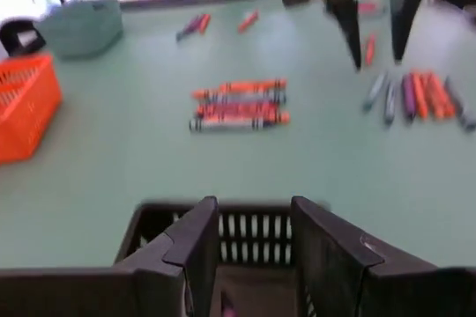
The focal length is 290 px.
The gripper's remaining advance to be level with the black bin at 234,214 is 2 inches.
